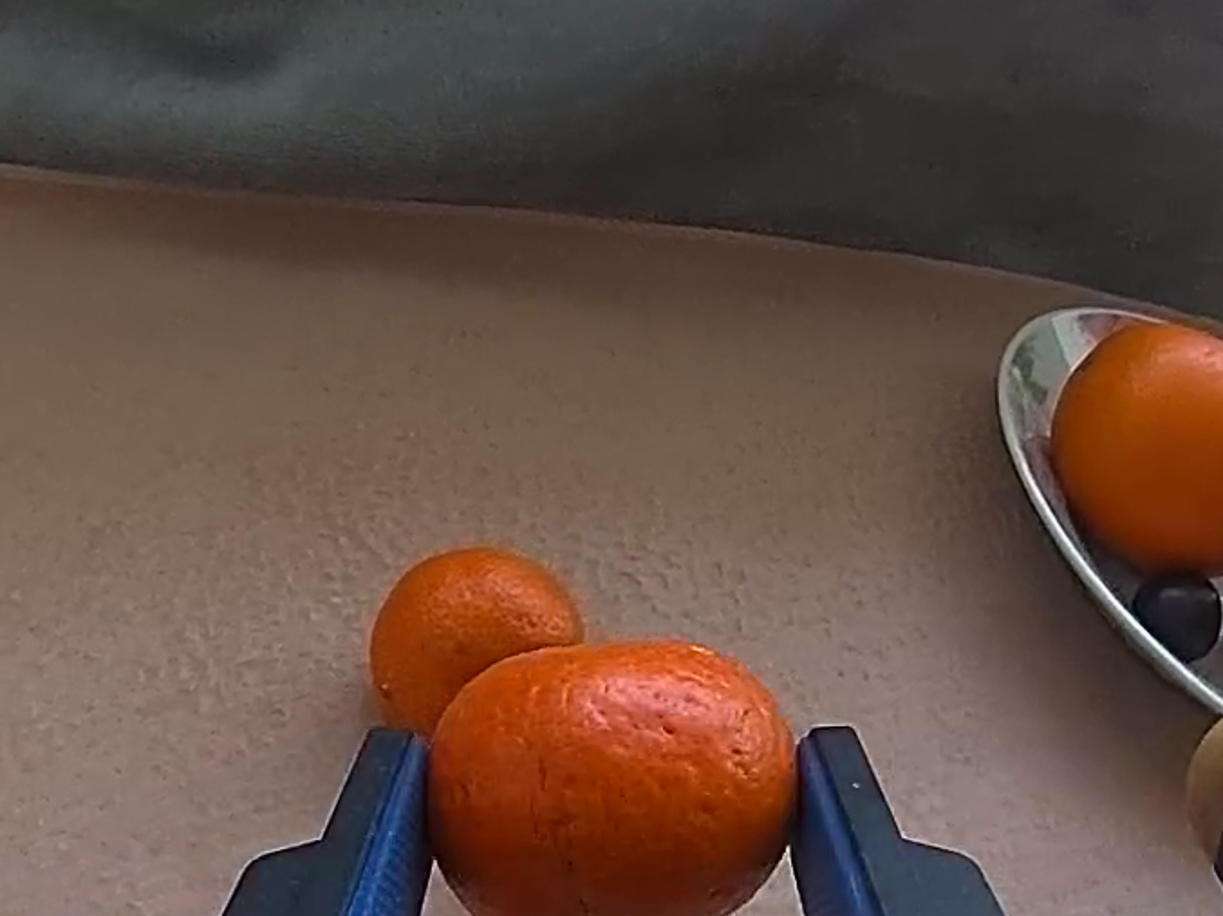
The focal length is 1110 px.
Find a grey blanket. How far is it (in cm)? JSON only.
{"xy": [1010, 8], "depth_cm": 27.6}
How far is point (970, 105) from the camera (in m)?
0.298
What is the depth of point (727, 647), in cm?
22.8
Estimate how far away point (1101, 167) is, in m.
0.333
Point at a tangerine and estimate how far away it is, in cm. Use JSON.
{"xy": [609, 783], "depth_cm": 10.2}
